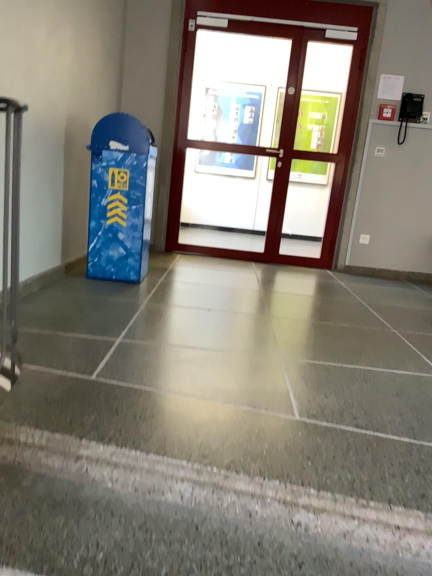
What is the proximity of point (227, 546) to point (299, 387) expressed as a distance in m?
0.73

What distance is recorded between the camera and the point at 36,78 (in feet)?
8.39

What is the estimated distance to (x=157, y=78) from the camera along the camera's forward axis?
4.48 metres

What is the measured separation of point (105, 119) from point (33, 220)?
99cm

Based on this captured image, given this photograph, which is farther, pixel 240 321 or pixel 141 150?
pixel 141 150

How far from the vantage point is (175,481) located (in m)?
1.35

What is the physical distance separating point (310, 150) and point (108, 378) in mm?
3636

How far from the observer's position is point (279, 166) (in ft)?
14.8

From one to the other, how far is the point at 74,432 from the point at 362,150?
394cm

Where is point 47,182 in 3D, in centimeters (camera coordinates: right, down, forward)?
(-101, -60, 288)

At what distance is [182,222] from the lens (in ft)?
15.8

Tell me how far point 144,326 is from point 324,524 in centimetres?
133

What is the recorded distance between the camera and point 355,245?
15.3 ft

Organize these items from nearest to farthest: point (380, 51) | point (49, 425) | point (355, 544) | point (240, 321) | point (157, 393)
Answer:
point (355, 544) → point (49, 425) → point (157, 393) → point (240, 321) → point (380, 51)

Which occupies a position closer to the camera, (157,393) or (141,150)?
(157,393)

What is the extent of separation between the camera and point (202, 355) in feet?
6.72

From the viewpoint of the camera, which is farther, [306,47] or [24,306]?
[306,47]

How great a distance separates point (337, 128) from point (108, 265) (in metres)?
2.69

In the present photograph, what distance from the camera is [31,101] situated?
99.8 inches

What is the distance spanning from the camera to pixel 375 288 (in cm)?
394

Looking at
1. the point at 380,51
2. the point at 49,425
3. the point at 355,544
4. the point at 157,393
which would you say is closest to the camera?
the point at 355,544

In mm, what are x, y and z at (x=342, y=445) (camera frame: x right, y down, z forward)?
(383, 495, 1453)

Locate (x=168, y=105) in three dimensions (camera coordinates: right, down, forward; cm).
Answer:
(-43, -164, 450)
